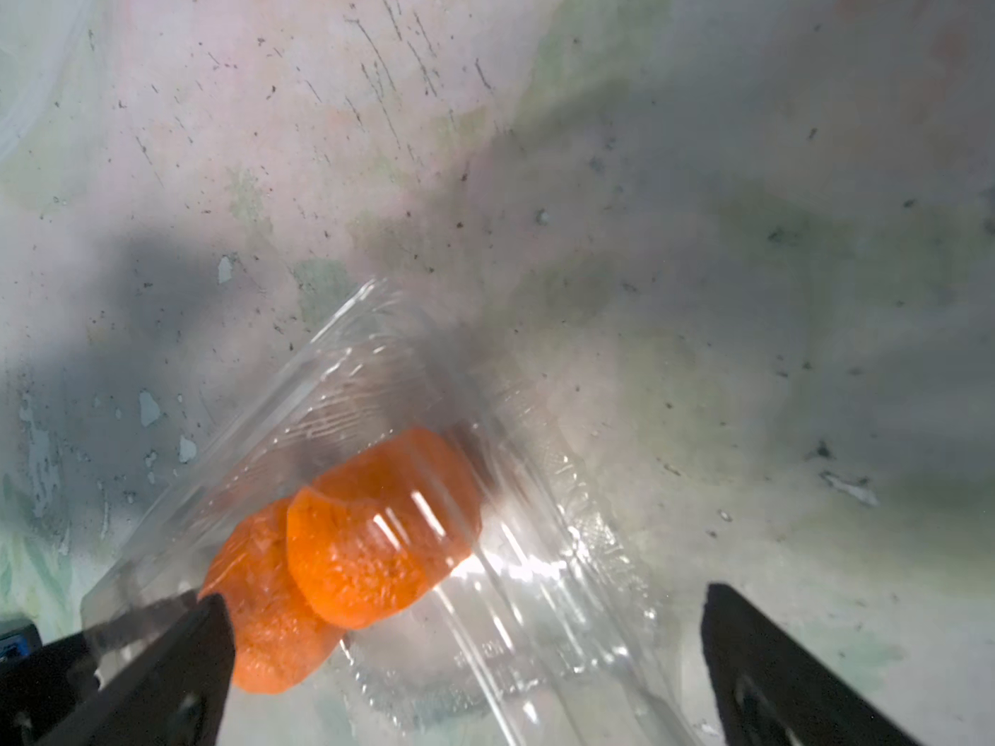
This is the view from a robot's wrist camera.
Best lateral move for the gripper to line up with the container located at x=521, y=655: right.
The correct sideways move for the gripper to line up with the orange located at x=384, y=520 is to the left.
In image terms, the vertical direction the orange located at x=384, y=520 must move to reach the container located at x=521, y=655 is down.
